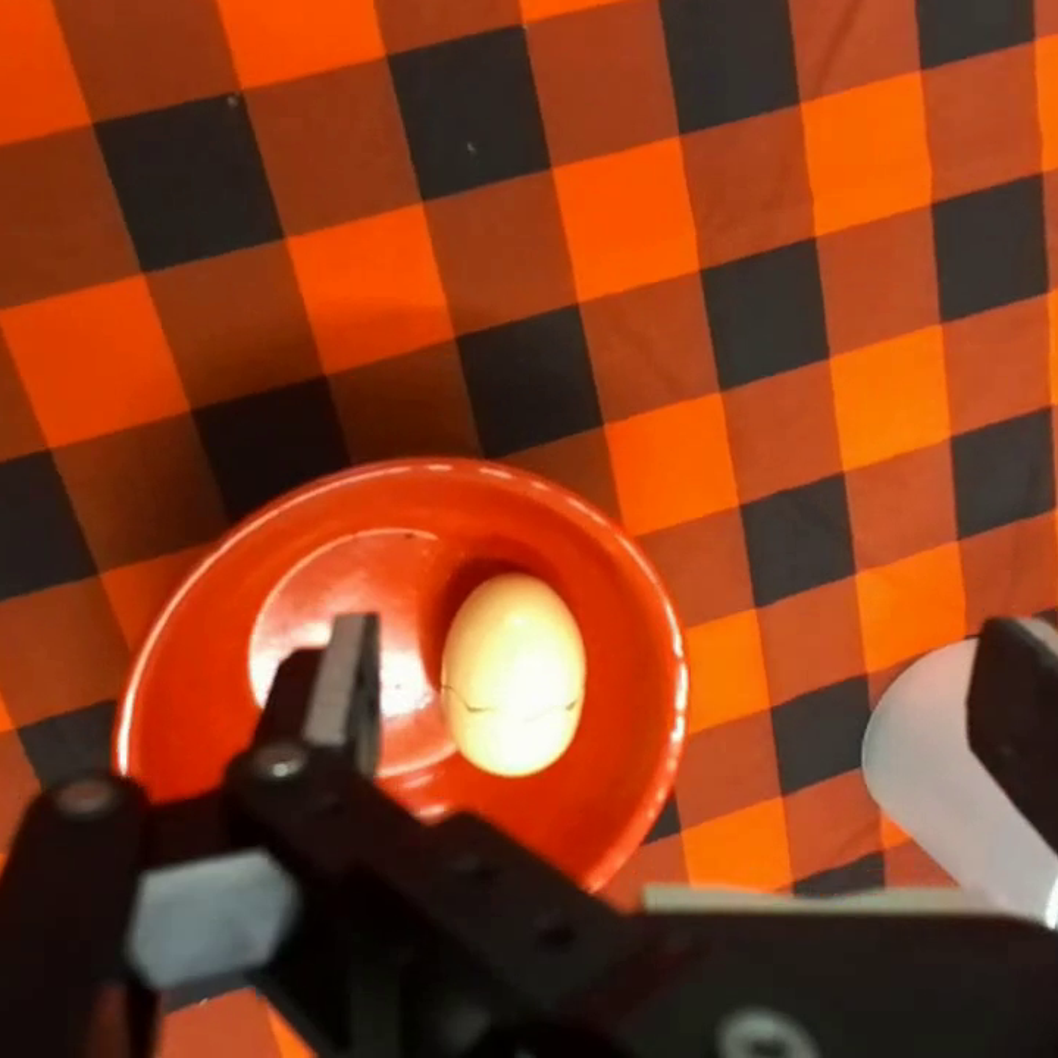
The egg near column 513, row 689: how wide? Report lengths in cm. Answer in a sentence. The breadth of the egg near column 513, row 689 is about 4.4 centimetres.
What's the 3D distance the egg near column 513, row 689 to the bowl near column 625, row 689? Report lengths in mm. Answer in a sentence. Taking depth into account, the egg near column 513, row 689 and the bowl near column 625, row 689 are 40 millimetres apart.
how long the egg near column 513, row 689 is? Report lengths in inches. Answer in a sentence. The estimated length of the egg near column 513, row 689 is 2.4 inches.
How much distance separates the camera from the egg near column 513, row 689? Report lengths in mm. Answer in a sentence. The distance from the camera to the egg near column 513, row 689 is 319 millimetres.
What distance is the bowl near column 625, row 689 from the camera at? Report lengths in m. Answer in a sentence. The distance between the lens and the bowl near column 625, row 689 is 0.336 metres.
